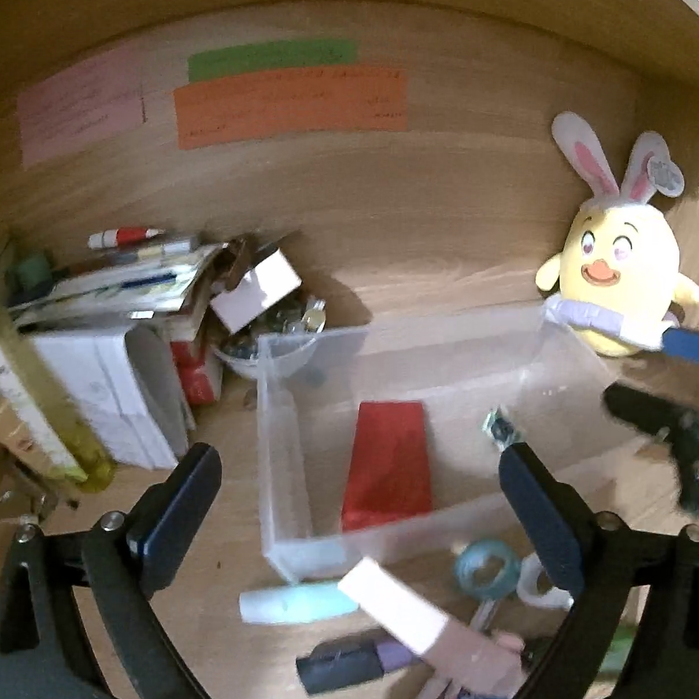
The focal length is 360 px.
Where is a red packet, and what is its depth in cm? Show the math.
Position in the image: (389, 465)
Endpoints: (349, 467), (429, 461)
Size in the image = sqrt((429 - 349)**2 + (467 - 461)**2) = 80 px
True size ~ 5.5 cm
Depth = focal length * true size / size in the image = 360 * 5.5 / 80 = 24.8 cm
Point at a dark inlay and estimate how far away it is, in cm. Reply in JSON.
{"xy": [503, 428], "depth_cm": 25.9}
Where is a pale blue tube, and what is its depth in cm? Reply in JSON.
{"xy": [297, 603], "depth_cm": 16.8}
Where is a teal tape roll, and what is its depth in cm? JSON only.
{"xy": [487, 567], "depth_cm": 19.0}
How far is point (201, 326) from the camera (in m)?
0.28
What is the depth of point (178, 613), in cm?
16.1
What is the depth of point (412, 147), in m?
0.30
